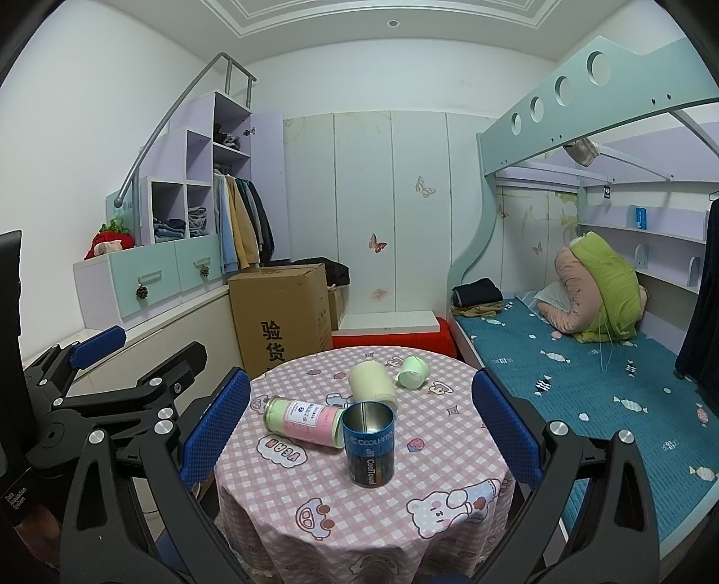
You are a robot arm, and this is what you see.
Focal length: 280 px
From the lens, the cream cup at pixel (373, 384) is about 18.1 in away.
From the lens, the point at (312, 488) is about 12.4 in away.
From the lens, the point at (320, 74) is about 63.4 in away.
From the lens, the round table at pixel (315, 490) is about 12.2 in away.
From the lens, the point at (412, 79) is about 62.1 in away.
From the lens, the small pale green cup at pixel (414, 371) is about 21.0 in away.
